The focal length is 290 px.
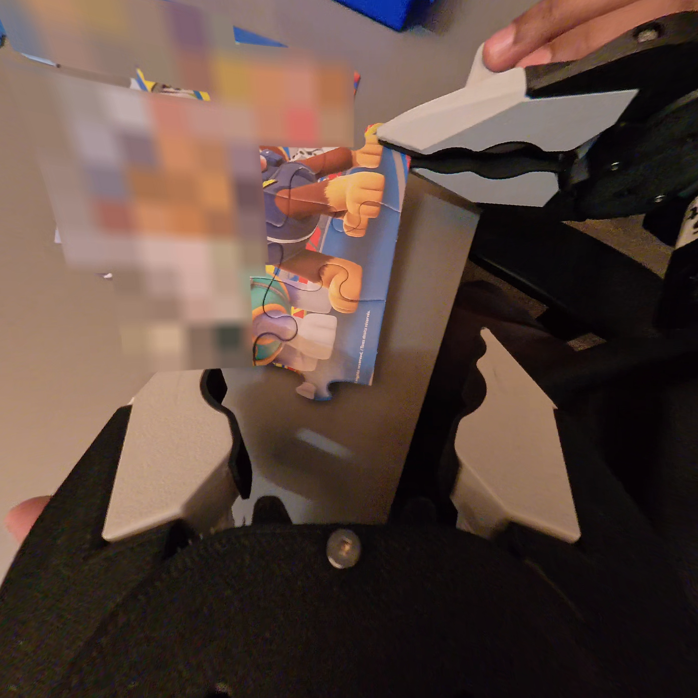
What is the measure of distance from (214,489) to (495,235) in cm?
31.2

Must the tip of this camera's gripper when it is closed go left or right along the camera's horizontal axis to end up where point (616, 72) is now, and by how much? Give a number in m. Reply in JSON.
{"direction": "right", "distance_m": 0.098}

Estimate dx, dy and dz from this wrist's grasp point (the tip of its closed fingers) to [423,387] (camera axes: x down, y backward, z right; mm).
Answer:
(37, -16, 43)

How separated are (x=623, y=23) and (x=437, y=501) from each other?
220mm

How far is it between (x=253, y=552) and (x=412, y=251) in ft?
0.598

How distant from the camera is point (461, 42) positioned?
0.843 ft

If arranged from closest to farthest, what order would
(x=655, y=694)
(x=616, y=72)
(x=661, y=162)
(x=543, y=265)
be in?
1. (x=655, y=694)
2. (x=616, y=72)
3. (x=661, y=162)
4. (x=543, y=265)

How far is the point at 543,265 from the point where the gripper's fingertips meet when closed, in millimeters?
237

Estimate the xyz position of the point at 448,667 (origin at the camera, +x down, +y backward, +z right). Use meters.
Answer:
(0.042, -0.039, 0.013)

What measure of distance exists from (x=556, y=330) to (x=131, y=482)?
0.396 m

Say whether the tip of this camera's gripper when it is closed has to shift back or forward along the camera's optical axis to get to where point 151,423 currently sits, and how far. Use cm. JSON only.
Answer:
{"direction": "back", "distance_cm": 7.5}

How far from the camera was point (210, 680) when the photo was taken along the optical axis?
0.037m

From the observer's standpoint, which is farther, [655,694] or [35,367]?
[35,367]

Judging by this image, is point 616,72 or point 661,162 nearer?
point 616,72

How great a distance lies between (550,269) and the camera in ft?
0.924

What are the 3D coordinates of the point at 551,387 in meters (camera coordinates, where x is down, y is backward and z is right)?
(0.026, -0.196, 0.136)

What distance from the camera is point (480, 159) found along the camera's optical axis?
0.153 m

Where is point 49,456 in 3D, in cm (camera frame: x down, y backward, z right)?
(4.7, -12.9, -13.2)

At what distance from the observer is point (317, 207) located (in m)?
0.140

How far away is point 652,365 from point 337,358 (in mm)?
187

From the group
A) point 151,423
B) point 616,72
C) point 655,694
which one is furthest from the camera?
point 616,72

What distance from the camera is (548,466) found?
2.69 inches

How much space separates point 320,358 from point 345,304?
3.1 cm

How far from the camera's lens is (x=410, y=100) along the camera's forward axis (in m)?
0.227

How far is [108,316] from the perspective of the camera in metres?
0.148

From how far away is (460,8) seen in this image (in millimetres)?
269
